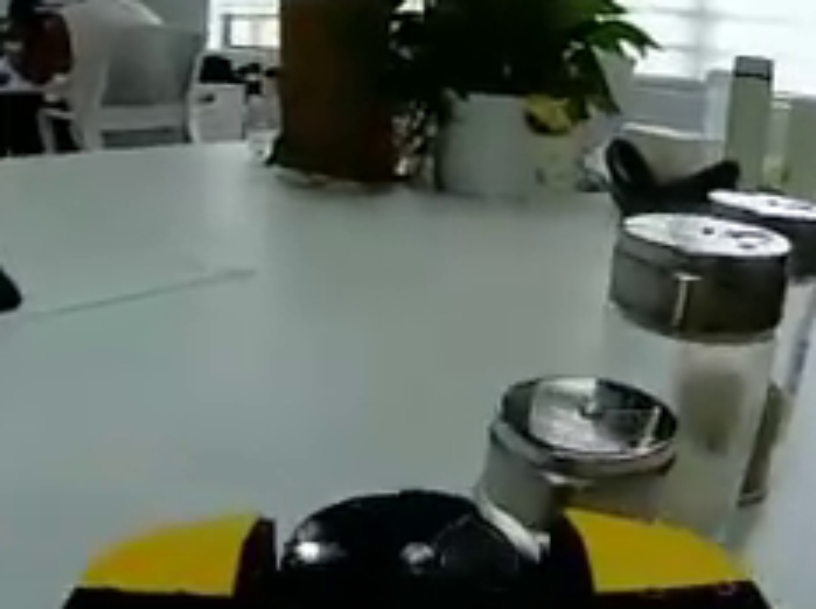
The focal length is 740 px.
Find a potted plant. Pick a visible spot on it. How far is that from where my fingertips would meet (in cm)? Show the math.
Where the fingertips would meet: at (405, 480), depth ≈ 12.4 cm
Potted plant: at (509, 22), depth ≈ 88.6 cm
Forward = object depth - fingertip depth = 88.6 - 12.4 = 76.2 cm
Right of the fingertips ≈ 11.2 cm
Down from the fingertips ≈ -26.5 cm
Straight-line distance = sqrt(forward^2 + right^2 + down^2) = sqrt(76.2^2 + 11.2^2 + (-26.5)^2) = 81.5 cm
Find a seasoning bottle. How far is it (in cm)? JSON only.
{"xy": [695, 292], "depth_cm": 18.3}
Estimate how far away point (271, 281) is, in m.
0.52
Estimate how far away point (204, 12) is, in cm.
422.1
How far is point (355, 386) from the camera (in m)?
0.36
